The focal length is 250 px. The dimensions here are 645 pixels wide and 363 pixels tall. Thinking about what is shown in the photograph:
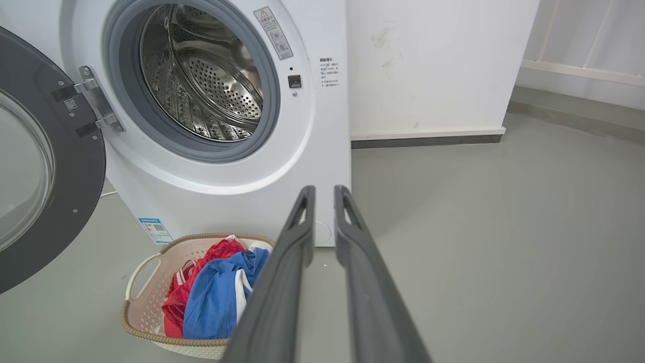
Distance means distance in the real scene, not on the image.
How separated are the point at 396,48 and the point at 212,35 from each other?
64.0cm

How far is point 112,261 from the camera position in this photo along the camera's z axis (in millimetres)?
776

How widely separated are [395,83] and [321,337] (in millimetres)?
913

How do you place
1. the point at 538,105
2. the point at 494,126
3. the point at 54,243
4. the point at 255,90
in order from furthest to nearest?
the point at 538,105
the point at 494,126
the point at 255,90
the point at 54,243

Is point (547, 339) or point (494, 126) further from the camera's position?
point (494, 126)

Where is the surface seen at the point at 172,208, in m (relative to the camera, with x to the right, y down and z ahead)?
(-0.399, 0.081, 0.664)

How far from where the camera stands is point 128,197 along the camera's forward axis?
2.153ft

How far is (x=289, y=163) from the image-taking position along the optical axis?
552 mm

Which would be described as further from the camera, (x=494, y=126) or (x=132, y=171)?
(x=494, y=126)

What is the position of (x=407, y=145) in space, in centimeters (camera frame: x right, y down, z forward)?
(40.5, -15.3, 115.0)

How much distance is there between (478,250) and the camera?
2.267ft

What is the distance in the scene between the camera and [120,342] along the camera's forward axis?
0.569m

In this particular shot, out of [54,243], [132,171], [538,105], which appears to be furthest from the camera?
[538,105]

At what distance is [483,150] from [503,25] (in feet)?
1.579

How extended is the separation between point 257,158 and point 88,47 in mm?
377

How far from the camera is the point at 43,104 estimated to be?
0.412 m

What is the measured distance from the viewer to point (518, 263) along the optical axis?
64.4 cm

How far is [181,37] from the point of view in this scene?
2.558 feet

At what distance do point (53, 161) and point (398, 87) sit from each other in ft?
3.425

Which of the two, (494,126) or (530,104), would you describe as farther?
(530,104)

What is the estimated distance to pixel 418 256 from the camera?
697 mm

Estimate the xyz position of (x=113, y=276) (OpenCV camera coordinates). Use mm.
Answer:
(-622, 294, 727)

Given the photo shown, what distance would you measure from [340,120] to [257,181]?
0.255m
